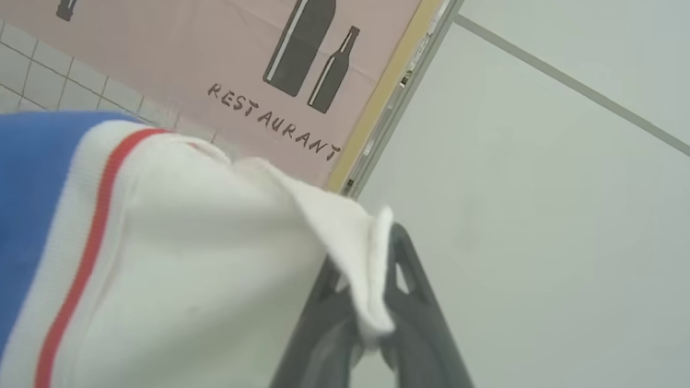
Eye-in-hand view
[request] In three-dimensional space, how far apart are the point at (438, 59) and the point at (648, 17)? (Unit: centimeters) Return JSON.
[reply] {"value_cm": 30.9}
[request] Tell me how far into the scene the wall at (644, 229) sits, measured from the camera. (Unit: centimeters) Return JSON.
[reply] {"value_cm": 71.2}
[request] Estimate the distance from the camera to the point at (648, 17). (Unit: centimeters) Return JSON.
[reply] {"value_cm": 64.4}
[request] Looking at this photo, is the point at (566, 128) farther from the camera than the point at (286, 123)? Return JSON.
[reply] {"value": true}
